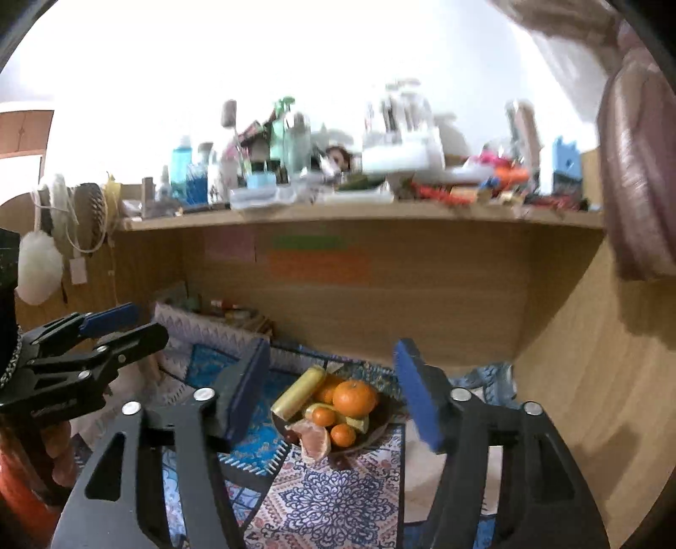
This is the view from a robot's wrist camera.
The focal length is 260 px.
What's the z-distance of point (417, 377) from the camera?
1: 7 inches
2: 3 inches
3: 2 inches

2

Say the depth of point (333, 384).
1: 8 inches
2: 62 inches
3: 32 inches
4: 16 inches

4

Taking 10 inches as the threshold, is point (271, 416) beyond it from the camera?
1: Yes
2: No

1

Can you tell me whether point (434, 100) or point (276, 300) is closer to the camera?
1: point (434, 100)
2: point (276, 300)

1

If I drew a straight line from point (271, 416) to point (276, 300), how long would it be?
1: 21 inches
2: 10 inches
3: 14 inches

2

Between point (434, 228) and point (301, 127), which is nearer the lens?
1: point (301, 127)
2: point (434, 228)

1

